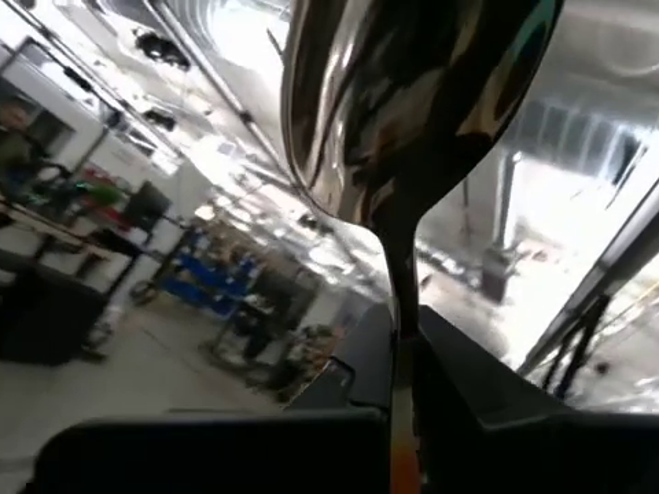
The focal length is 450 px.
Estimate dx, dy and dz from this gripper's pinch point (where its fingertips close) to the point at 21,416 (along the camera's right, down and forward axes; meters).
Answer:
(-1.622, 0.867, 2.339)

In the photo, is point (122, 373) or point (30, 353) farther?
point (122, 373)

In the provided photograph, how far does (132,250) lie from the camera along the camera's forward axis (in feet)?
14.188

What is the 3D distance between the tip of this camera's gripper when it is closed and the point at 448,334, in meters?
0.023

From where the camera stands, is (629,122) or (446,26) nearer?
(446,26)

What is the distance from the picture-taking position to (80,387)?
10.221ft

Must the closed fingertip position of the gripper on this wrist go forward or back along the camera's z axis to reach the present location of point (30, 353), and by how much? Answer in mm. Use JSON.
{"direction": "forward", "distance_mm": 2940}

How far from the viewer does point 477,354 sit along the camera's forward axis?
0.076 m

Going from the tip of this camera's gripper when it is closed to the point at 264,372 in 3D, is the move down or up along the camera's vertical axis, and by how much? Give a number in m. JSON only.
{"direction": "down", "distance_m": 1.417}

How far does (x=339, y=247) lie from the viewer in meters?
5.348

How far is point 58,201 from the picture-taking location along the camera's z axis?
148.95 inches

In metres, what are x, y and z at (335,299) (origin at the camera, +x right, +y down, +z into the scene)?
(0.084, 0.618, 5.214)

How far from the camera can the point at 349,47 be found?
83 millimetres

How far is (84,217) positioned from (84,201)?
0.154m

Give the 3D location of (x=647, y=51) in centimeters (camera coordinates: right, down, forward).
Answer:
(142.0, -87.7, 185.5)

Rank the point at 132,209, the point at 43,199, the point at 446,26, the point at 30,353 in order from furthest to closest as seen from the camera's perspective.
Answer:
the point at 132,209
the point at 43,199
the point at 30,353
the point at 446,26

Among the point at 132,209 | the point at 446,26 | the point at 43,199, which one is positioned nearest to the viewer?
the point at 446,26

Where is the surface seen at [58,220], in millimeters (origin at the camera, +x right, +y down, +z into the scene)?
(-2100, -207, 3643)

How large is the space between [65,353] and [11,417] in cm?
92.5

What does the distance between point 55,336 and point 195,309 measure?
85.98 inches

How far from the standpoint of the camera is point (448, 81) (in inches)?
3.23

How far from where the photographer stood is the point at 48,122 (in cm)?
388.7

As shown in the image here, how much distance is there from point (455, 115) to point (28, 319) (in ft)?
11.341

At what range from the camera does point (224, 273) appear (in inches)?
210.63

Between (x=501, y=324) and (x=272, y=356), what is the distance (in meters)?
2.618

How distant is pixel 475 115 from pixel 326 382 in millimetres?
58

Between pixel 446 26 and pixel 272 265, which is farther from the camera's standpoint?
pixel 272 265
